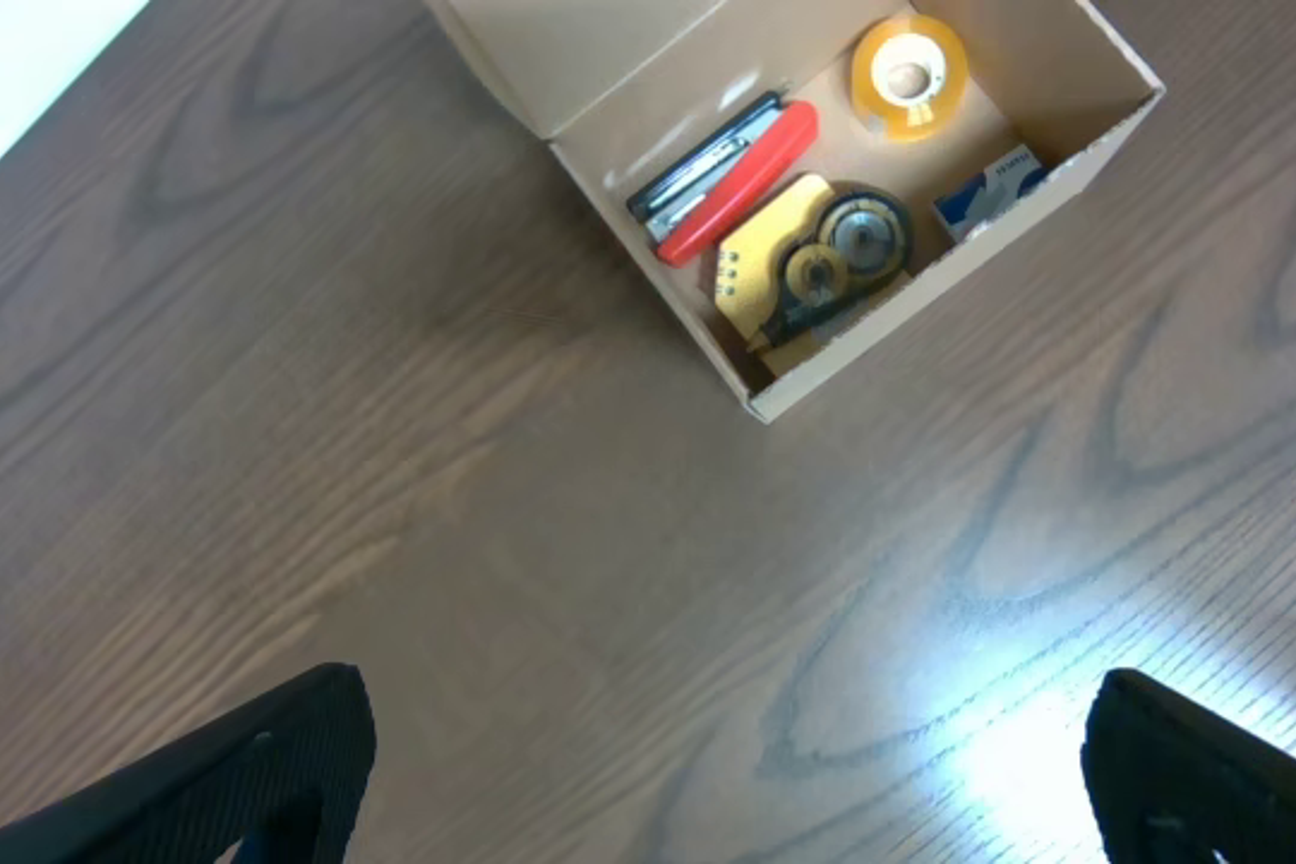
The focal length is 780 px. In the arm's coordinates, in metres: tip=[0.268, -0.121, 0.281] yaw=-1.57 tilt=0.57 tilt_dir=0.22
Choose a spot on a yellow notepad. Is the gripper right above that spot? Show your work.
Yellow notepad: pixel (788, 217)
Where the gripper would land: (802, 563)
Gap right in the image: about -0.005 m
Gap up in the image: about 0.168 m
Image right, in the arm's axes = (cos(yaw), sin(yaw)) = (cos(-1.57), sin(-1.57)) = (0.001, -1.000)
Image up, in the arm's axes = (-sin(yaw), cos(yaw)) = (1.000, 0.001)
Move = gap right * image right + gap up * image up = -0.005 * (0.001, -1.000) + 0.168 * (1.000, 0.001) = (0.168, 0.005) m
Target = tip + move = (0.268, -0.121) + (0.168, 0.005) = (0.436, -0.116) m
Distance to move = sqrt(0.168^2 + 0.005^2) = 0.168 m
Lined up (within 0.02 m)? 0.168 >= 0.02, so no
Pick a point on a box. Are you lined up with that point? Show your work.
Box: pixel (622, 75)
Where the gripper would land: (802, 563)
Gap right in the image: about -0.066 m
Gap up in the image: about 0.196 m
Image right, in the arm's axes = (cos(yaw), sin(yaw)) = (cos(-1.57), sin(-1.57)) = (0.001, -1.000)
Image up, in the arm's axes = (-sin(yaw), cos(yaw)) = (1.000, 0.001)
Move = gap right * image right + gap up * image up = -0.066 * (0.001, -1.000) + 0.196 * (1.000, 0.001) = (0.196, 0.066) m
Target = tip + move = (0.268, -0.121) + (0.196, 0.066) = (0.464, -0.055) m
Distance to move = sqrt(0.196^2 + 0.066^2) = 0.207 m
Lined up (within 0.02 m)? 0.207 >= 0.02, so no
